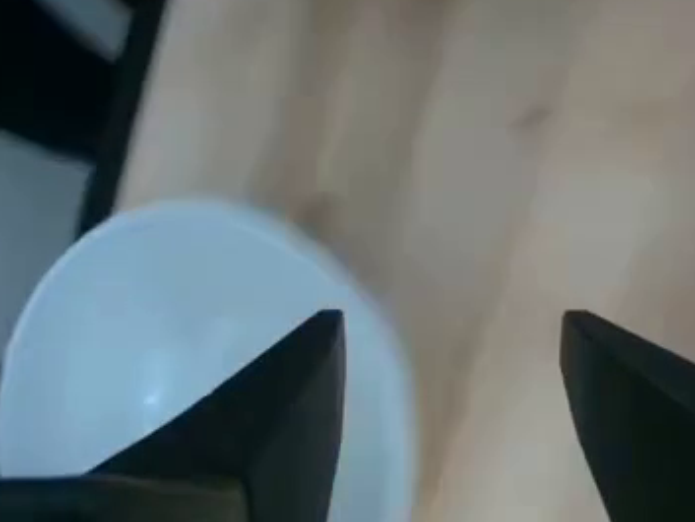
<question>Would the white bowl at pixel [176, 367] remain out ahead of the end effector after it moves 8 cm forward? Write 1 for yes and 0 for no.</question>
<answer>1</answer>
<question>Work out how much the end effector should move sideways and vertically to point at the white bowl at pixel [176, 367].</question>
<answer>left by 11.2 cm, down by 9.9 cm</answer>
